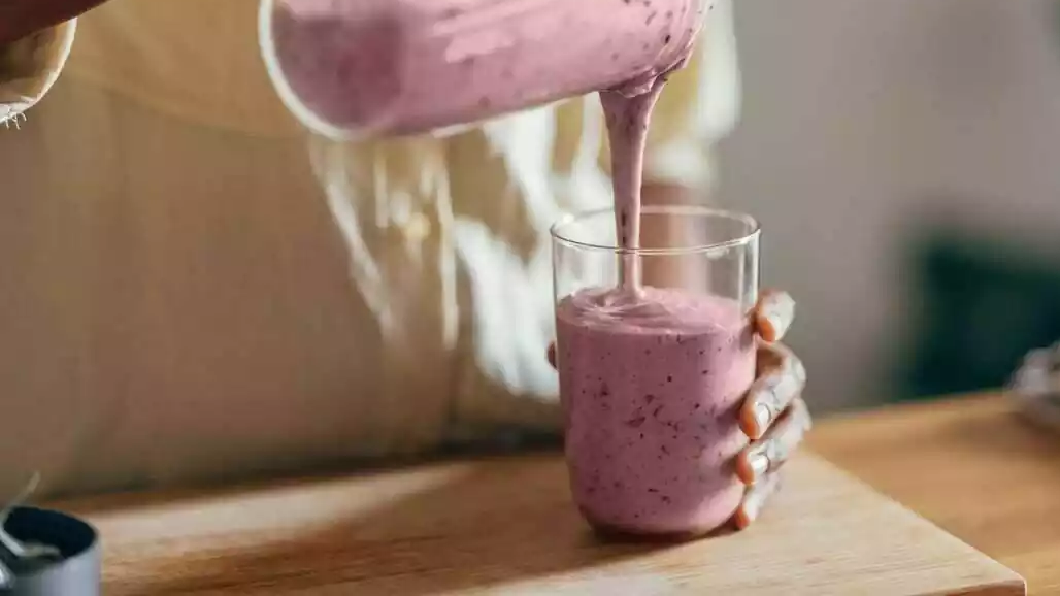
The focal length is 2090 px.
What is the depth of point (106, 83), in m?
0.832
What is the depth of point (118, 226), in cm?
84.8
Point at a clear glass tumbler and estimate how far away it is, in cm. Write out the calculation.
Position in the image: (655, 367)
Endpoints: (652, 535), (660, 206)
Apparent size = √((660 − 652)² + (535 − 206)²) = 329 px
True size ≈ 12.4 cm
Depth = focal length × true size ÷ apparent size = 2090 × 12.4 ÷ 329 = 78.8 cm
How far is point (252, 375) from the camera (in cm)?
86.5
